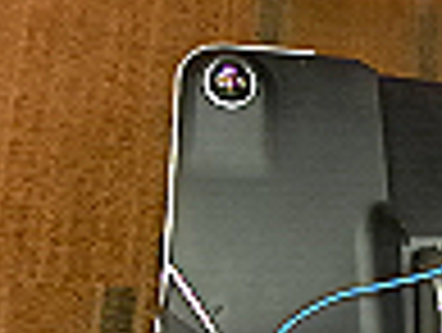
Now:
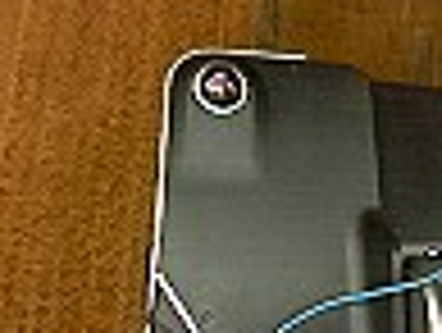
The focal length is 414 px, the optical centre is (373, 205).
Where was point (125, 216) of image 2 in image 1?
[133, 170]
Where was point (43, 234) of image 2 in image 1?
[54, 185]
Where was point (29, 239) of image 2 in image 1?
[41, 189]
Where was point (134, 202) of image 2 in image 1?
[141, 157]
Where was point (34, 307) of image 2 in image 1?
[46, 255]
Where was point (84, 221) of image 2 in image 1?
[93, 173]
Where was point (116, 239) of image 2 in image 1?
[124, 192]
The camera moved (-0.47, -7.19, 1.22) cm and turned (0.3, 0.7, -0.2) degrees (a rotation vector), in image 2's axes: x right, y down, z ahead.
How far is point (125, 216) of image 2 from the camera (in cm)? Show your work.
Same point in image 1: (133, 170)
Lens distortion: small
With the camera's turn undone = (133, 170) rotated by (-0.3, -0.7, 0.2) degrees = (126, 171)
Shift in y = 171 - 216 = -45 px
Pixels from centre = 171 - 205 = -34 px
Depth = (focal length * move down - pixels from centre * move ahead) / shift = (414 * (-7.19) - (-34) * 1.22) / (-45) = (-2976.66 - (-41.48)) / (-45) = -2935.18 / (-45) = 65.2 cm
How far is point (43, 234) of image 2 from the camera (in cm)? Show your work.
Same point in image 1: (54, 185)
Lens distortion: small
With the camera's turn undone = (54, 185) rotated by (-0.3, -0.7, 0.2) degrees = (46, 186)
Shift in y = 186 - 234 = -48 px
Pixels from centre = 186 - 205 = -19 px
Depth = (focal length * move down - pixels from centre * move ahead) / shift = (414 * (-7.19) - (-19) * 1.22) / (-48) = (-2976.66 - (-23.18)) / (-48) = -2953.48 / (-48) = 61.5 cm
